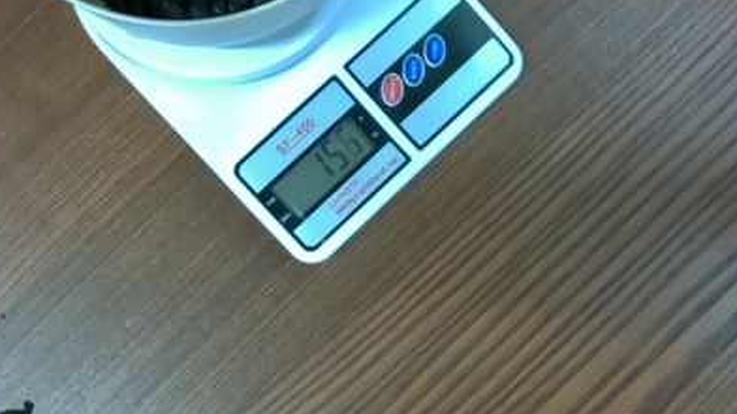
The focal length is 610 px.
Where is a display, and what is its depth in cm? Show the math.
Position in the image: (343, 151)
Endpoints: (284, 204), (361, 132)
Apparent size = √((361 - 284)² + (204 - 132)²) = 105 px
Physical size ≈ 5.1 cm
Depth = focal length × physical size / apparent size = 610 × 5.1 / 105 = 29.6 cm
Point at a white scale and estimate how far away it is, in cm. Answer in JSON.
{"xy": [318, 113], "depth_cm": 29.2}
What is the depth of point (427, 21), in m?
0.297
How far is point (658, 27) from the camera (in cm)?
32.2
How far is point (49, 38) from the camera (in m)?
0.314
